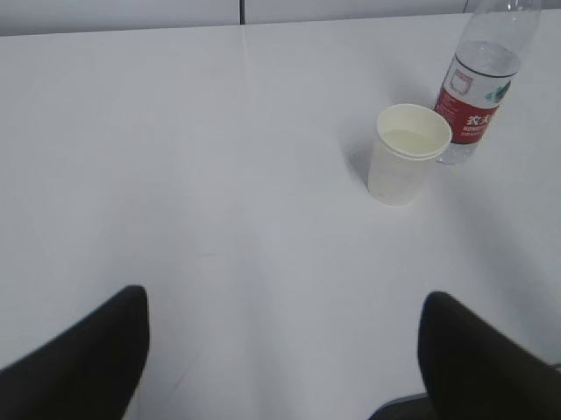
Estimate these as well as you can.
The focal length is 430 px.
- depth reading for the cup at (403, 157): 40.5 centimeters
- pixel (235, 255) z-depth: 41.4 centimeters
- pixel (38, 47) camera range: 62.3 centimeters
